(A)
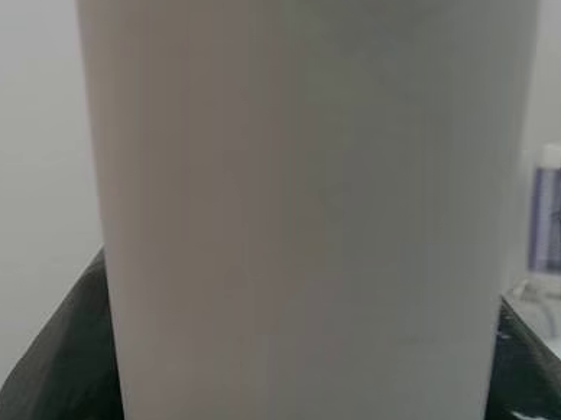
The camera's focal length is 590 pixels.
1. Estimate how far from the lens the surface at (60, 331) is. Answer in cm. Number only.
6.4
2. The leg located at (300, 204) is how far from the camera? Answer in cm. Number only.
5.7
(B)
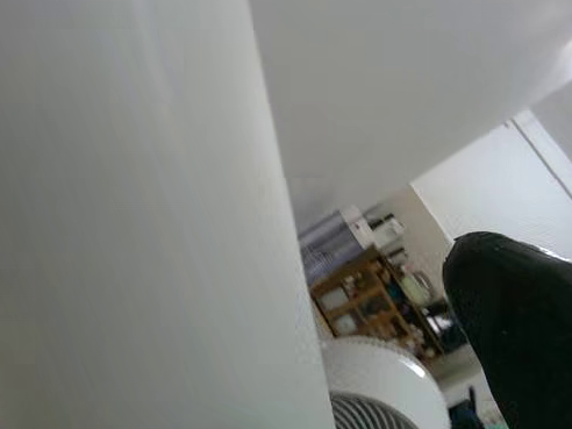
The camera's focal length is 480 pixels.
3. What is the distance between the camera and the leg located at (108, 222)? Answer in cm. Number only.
5.4
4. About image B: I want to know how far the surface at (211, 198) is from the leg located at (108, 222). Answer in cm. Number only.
1.4
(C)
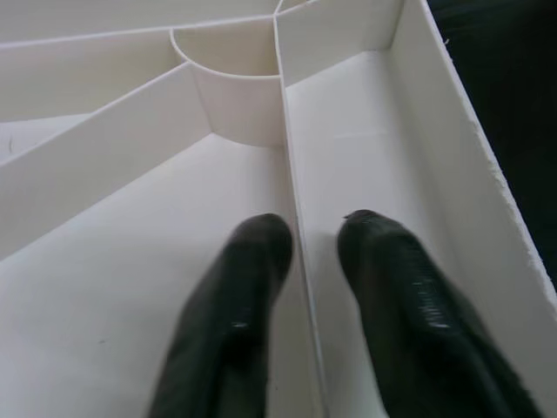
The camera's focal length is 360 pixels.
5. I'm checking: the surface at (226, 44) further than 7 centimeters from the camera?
yes
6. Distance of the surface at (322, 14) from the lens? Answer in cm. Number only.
12.8
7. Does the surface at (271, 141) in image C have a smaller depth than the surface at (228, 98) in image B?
no
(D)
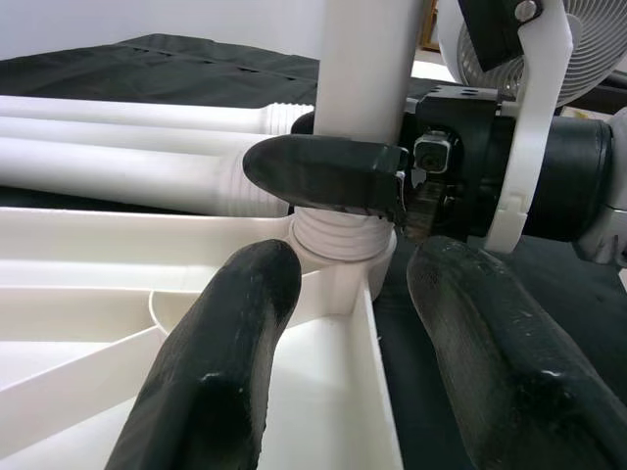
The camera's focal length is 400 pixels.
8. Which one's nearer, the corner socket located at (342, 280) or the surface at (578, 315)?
corner socket located at (342, 280)
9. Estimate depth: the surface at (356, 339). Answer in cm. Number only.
18.2
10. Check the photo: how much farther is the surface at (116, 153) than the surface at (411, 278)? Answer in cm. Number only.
13.6
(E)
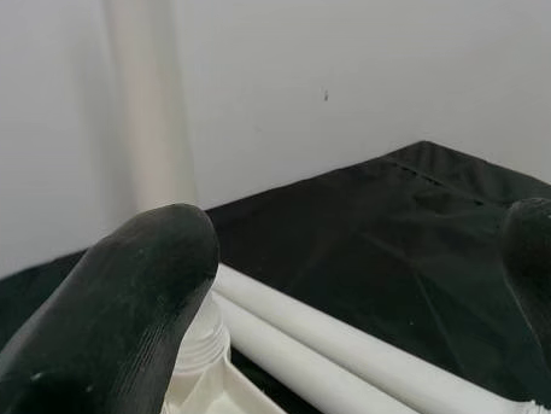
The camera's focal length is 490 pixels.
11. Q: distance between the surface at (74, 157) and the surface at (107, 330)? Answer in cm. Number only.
37.2
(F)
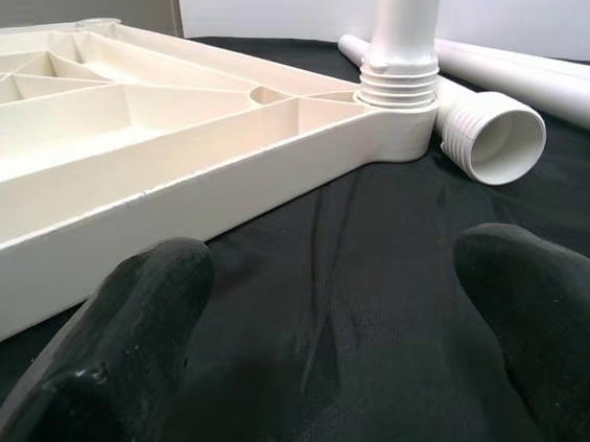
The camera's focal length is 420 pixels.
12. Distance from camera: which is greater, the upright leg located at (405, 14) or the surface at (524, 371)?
upright leg located at (405, 14)
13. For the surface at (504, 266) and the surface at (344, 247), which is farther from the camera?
surface at (344, 247)
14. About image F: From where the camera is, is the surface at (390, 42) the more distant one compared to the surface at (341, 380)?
yes
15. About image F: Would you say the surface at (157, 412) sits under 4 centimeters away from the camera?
no
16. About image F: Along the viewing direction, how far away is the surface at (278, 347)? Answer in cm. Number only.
13.8
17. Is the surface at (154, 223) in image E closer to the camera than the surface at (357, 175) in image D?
yes
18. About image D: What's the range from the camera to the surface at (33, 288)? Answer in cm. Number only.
16.4
